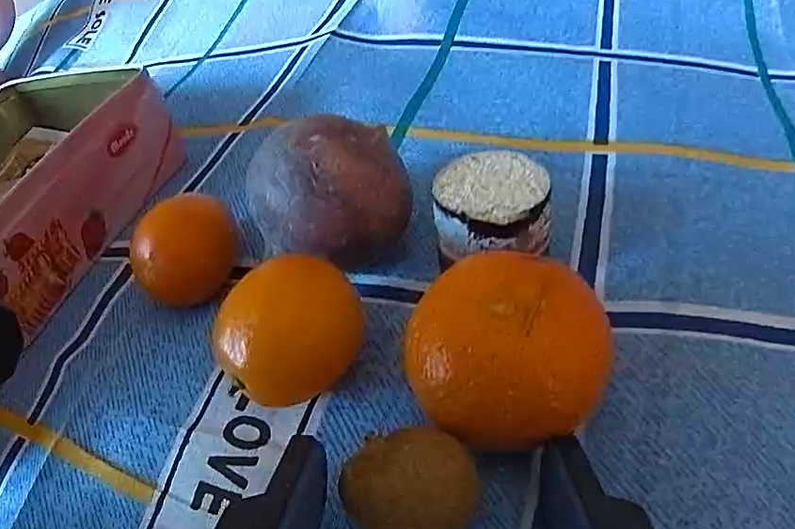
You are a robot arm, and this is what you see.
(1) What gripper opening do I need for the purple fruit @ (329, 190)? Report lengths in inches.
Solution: I'd estimate 1.8 inches.
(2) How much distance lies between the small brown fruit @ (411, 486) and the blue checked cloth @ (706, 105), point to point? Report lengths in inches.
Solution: About 7.7 inches, straight-line.
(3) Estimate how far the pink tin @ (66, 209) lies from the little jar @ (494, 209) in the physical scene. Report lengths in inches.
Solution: About 6.1 inches, straight-line.
